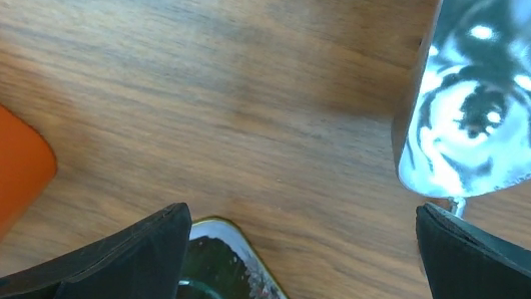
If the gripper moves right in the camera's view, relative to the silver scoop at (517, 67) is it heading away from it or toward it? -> toward it
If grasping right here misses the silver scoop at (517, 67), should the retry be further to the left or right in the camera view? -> right
